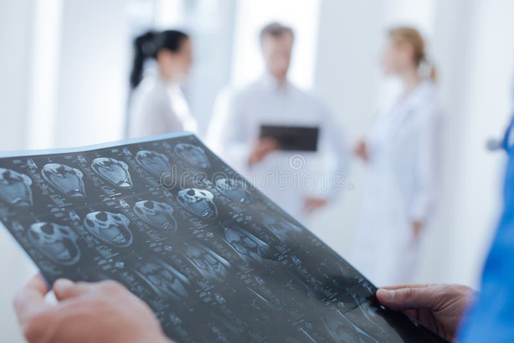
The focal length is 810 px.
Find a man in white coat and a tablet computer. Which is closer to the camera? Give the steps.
Man in white coat: at (280, 110), depth ≈ 365.9 cm
Tablet computer: at (292, 137), depth ≈ 326.3 cm
Comparison: 326.3 < 365.9
Answer: tablet computer
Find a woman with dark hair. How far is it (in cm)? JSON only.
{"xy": [162, 85], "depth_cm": 334.0}
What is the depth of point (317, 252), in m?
2.05
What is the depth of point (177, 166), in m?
2.05
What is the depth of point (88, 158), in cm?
196.7
